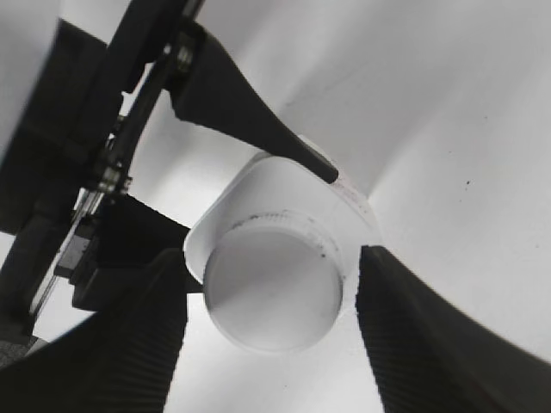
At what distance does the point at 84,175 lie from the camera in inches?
4.46

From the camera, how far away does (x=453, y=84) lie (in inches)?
8.35

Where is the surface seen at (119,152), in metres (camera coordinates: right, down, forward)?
(-0.044, -0.011, 0.118)

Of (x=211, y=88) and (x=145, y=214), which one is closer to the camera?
(x=211, y=88)

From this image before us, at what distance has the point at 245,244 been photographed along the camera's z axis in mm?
115

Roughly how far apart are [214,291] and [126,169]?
0.042 meters

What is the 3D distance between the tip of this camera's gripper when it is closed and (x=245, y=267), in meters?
0.010

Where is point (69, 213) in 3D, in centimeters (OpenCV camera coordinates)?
(-6.4, 0.7, 13.1)

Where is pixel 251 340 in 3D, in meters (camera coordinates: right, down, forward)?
(-0.007, 0.042, 0.119)

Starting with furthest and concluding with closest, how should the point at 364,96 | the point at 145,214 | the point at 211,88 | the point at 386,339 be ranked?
the point at 364,96, the point at 145,214, the point at 211,88, the point at 386,339

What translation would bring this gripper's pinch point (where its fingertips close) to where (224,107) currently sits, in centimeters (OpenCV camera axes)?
(-1.5, -5.1, 0.7)

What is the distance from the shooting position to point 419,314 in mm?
83

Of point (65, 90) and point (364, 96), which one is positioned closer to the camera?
point (65, 90)

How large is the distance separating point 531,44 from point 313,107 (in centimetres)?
10.7

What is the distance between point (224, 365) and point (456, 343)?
0.736 ft

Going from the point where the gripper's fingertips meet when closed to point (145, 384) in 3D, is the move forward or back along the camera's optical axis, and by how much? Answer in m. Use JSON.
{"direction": "back", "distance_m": 0.034}

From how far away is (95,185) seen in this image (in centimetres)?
11.3

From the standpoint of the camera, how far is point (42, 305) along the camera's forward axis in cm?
16.1

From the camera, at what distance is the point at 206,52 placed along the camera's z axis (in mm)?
117

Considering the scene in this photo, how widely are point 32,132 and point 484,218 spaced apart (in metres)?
0.211

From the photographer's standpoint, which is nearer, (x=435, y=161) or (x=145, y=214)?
(x=145, y=214)

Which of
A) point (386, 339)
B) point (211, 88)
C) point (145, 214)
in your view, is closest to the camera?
point (386, 339)

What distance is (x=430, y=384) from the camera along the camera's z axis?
72mm

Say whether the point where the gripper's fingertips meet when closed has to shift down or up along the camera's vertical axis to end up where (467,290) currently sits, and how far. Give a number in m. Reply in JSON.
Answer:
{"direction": "down", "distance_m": 0.030}

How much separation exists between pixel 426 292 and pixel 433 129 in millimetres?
146

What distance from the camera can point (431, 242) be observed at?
0.233 m

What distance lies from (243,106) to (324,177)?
0.044 meters
